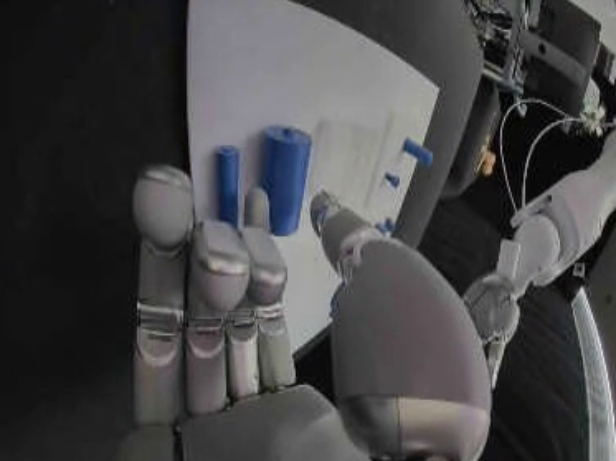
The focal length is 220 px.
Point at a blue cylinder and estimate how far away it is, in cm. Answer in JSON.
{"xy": [284, 149], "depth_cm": 12.9}
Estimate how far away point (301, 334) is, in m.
0.362
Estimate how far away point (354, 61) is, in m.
0.158
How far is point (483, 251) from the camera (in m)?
1.658
